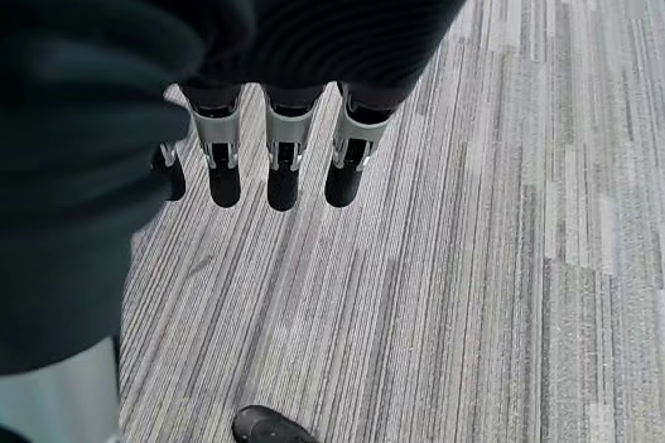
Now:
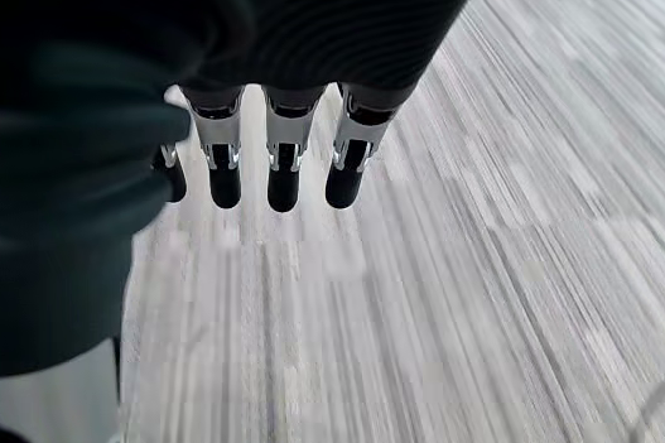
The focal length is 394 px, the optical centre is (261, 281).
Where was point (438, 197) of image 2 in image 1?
[512, 200]
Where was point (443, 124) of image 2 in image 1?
[556, 116]
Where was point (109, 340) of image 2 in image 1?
on the gripper
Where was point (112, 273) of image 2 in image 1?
on the gripper
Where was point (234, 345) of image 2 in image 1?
[236, 283]
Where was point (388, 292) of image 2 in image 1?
[412, 285]
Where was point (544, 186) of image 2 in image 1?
[630, 230]
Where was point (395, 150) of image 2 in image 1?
[489, 128]
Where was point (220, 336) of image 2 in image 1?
[225, 269]
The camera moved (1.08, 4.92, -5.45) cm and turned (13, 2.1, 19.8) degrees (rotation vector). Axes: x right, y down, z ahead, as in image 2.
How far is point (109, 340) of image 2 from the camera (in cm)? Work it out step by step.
Match in image 1: it moves with the camera, so can't triangulate
Depth ≈ 7.7 cm
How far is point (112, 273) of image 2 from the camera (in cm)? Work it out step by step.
Match in image 1: it moves with the camera, so can't triangulate
Depth ≈ 6.9 cm
